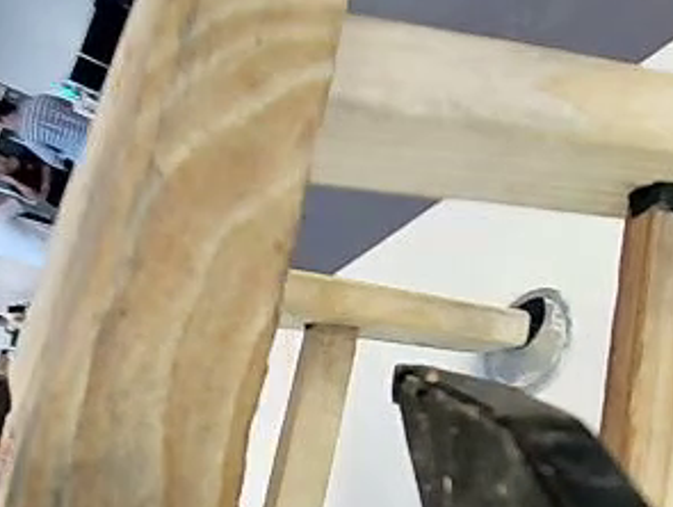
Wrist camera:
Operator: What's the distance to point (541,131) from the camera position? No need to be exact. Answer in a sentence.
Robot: The range from the camera to point (541,131) is 5 inches.
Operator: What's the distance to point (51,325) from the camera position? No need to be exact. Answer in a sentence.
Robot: The range from the camera to point (51,325) is 3 inches.
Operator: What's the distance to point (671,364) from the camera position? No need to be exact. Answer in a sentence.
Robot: The range from the camera to point (671,364) is 6 inches.
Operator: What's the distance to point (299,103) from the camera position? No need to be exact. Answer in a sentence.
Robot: The range from the camera to point (299,103) is 4 inches.
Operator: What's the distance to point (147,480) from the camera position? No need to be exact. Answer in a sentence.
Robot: The range from the camera to point (147,480) is 3 inches.
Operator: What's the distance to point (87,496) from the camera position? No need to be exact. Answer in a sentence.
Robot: The range from the camera to point (87,496) is 3 inches.
